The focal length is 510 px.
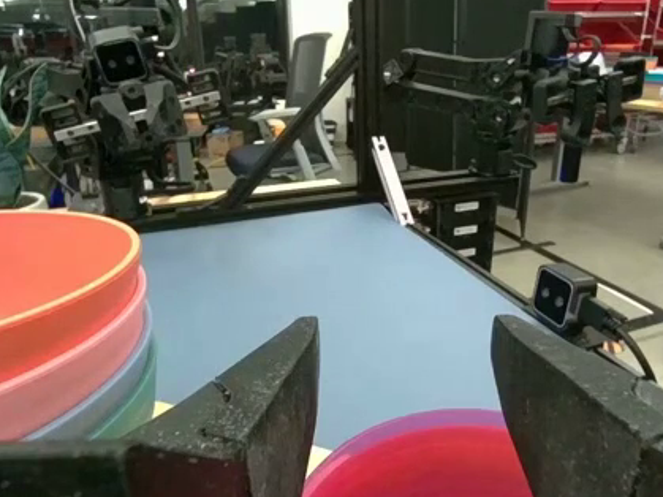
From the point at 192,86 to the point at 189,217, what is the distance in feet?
0.753

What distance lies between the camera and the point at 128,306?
194 mm

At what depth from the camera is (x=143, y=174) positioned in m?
0.734

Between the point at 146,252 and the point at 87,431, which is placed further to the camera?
the point at 146,252

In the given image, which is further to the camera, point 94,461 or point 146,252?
point 146,252

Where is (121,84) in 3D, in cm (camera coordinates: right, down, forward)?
(-22.5, -17.5, 55.9)

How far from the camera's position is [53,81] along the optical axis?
0.564 m

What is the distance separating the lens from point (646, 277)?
238.6 cm

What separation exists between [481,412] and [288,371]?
0.127 meters

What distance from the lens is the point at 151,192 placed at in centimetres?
78.6

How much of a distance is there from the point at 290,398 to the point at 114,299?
12.6 cm

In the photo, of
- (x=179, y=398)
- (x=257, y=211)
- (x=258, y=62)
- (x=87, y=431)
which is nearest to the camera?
(x=87, y=431)

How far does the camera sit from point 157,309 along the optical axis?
20.76 inches

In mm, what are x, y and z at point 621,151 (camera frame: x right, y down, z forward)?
(2889, -971, 4938)

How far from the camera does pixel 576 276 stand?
439mm

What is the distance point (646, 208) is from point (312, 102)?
3352mm

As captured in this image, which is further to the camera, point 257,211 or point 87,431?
point 257,211

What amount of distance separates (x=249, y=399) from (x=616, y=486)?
0.159ft

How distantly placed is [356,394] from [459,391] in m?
0.078

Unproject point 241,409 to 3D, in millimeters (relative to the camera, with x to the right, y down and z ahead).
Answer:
(-12, 21, 67)

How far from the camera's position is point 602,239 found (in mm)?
2833

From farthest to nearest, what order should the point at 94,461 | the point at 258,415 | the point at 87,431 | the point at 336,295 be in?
the point at 336,295 → the point at 87,431 → the point at 258,415 → the point at 94,461

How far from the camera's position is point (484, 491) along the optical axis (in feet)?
0.594
